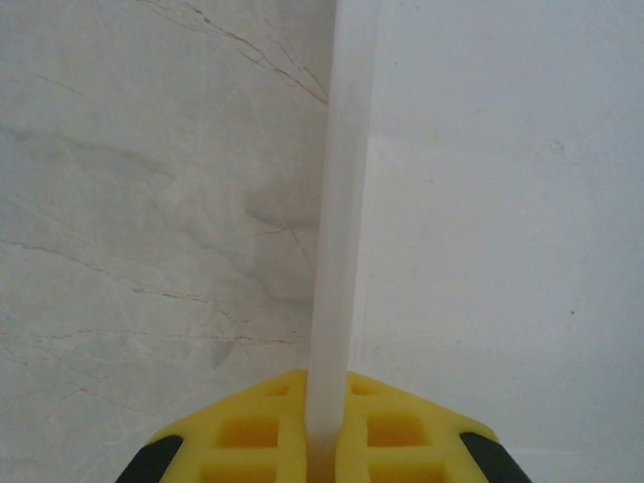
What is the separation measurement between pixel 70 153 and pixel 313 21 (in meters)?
0.088

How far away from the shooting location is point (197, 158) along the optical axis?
4.98 inches

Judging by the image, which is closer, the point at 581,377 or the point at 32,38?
the point at 32,38

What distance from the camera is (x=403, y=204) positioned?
0.132 meters

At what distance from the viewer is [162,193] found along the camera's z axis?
0.415 feet

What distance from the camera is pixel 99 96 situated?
123mm

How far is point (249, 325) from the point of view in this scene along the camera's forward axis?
0.433ft

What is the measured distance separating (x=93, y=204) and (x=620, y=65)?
18.1 centimetres

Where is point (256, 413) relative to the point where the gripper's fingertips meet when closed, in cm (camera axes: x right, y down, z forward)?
(-1.2, -0.5, -2.3)

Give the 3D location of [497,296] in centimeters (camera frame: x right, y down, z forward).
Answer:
(6.3, 1.9, 13.7)

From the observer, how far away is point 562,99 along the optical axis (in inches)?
5.23

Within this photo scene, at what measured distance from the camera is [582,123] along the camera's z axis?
0.134 meters

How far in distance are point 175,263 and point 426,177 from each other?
0.087 m

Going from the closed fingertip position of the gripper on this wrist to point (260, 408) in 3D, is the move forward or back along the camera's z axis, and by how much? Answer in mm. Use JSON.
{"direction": "back", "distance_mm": 21}

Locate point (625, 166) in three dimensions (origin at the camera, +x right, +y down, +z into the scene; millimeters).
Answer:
(108, -27, 136)

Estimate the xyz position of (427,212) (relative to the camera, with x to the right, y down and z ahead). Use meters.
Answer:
(0.037, -0.010, 0.133)

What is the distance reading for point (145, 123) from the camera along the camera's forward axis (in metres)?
0.125

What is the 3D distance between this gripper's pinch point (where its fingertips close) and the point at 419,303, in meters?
0.057

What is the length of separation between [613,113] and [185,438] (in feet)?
0.529

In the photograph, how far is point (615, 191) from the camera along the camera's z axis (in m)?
0.137

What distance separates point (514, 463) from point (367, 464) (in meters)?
0.021

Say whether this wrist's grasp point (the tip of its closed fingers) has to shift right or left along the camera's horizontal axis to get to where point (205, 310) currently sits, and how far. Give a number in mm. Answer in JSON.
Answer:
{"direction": "left", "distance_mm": 37}

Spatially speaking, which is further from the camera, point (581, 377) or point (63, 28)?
point (581, 377)

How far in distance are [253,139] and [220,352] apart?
71 millimetres
